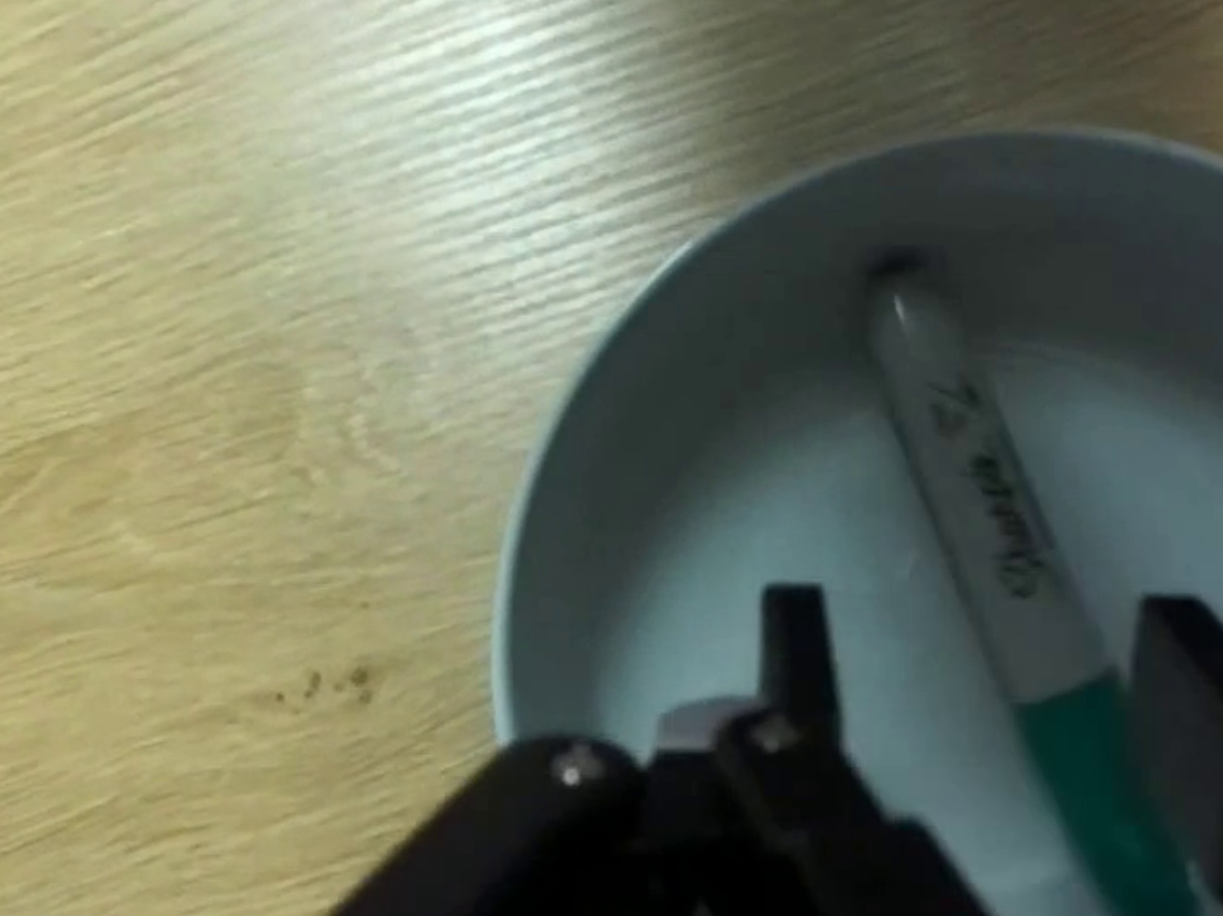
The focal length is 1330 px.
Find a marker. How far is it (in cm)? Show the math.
Location: (1047, 655)
Edge pixels: (973, 624), (1070, 581)
Size in pixels = sqrt((1070 - 973)^2 + (624 - 581)^2) = 106 px
True size: about 2.1 cm
Depth = focal length * true size / size in pixels = 1330 * 2.1 / 106 = 26.3 cm
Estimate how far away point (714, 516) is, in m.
0.290
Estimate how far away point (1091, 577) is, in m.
0.287
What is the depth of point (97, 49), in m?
0.307
